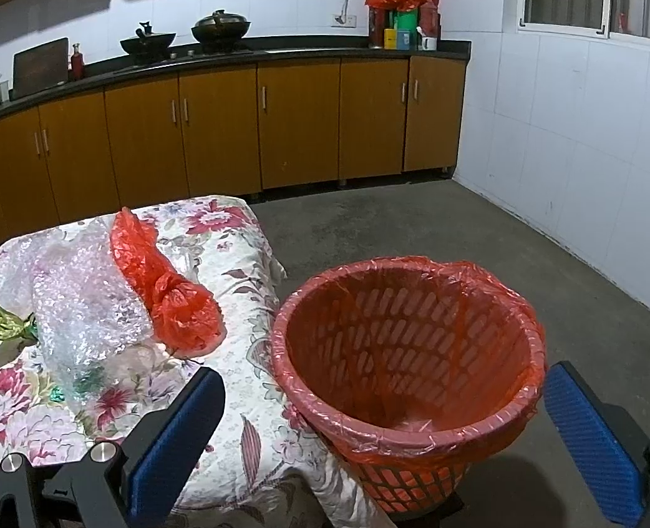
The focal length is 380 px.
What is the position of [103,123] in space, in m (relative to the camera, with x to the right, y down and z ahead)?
(-1.083, -0.647, 1.527)

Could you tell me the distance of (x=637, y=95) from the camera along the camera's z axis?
0.952 metres

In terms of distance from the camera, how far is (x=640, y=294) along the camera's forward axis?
3.645ft

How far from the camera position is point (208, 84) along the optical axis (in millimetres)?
1608

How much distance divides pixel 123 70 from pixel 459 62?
178.0 centimetres

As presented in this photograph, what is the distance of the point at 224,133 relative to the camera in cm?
174.7

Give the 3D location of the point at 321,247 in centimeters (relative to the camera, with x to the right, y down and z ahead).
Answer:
(-1.4, -6.8, 158.6)

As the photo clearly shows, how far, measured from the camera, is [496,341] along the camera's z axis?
1.392 feet

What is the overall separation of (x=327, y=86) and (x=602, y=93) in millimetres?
1276

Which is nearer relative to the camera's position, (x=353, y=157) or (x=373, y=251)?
(x=373, y=251)

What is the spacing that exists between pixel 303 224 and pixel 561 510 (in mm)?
1505

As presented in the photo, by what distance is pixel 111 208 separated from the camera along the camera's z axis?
173.3 centimetres

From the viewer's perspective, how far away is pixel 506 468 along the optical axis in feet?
2.225

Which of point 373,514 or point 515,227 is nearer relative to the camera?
point 373,514

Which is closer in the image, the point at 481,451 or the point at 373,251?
the point at 481,451

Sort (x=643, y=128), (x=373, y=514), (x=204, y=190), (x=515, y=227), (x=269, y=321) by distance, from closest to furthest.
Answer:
1. (x=373, y=514)
2. (x=269, y=321)
3. (x=643, y=128)
4. (x=515, y=227)
5. (x=204, y=190)

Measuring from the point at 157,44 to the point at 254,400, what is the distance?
1957 mm

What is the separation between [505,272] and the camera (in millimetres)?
1356

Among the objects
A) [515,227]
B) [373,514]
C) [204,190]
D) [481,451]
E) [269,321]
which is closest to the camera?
[481,451]

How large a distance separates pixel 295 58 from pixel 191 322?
5.421 feet

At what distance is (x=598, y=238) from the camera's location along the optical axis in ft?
4.211

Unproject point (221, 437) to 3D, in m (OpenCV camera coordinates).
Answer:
(-0.087, 0.137, 0.279)

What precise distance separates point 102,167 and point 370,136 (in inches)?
55.12
